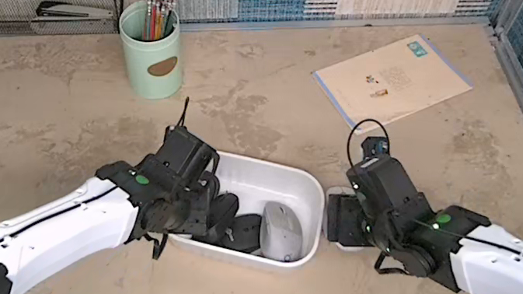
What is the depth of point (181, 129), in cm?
70.8
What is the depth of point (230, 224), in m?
0.905
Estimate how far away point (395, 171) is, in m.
0.682
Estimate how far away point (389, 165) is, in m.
0.683
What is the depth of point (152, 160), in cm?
70.4
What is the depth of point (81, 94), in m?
1.134
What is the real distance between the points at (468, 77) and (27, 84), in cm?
85.5
